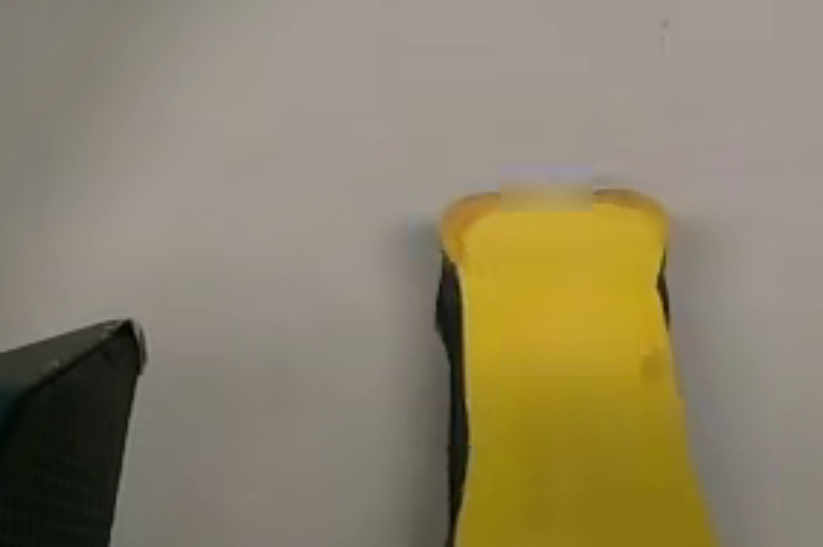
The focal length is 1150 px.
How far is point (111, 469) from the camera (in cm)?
9.6
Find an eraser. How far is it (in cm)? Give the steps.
Pixel: (580, 426)
Endpoints: (450, 422), (685, 420)
Size in the image = sqrt((685 - 450)^2 + (422 - 420)^2) = 235 px
Actual size ≈ 3.4 cm
Distance = focal length * actual size / size in the image = 1150 * 3.4 / 235 = 16.6 cm
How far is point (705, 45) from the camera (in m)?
0.21
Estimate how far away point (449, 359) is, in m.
0.18
